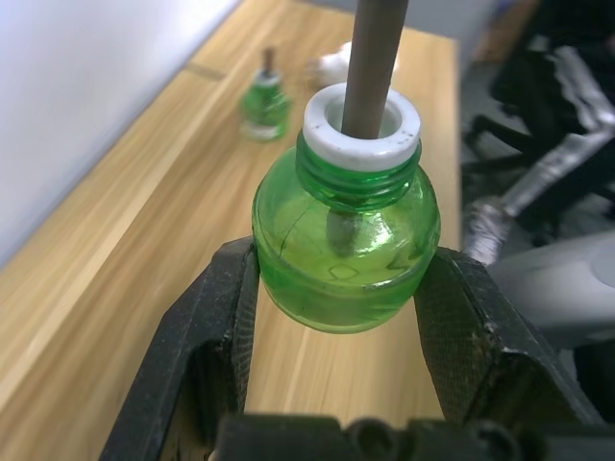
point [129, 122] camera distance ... 336 mm
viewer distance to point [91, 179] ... 298 mm
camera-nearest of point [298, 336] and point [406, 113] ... point [406, 113]
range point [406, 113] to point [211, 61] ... 407 mm
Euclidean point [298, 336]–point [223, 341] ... 166 mm
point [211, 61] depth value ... 420 mm
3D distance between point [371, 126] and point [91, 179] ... 294 mm
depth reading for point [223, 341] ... 62 mm
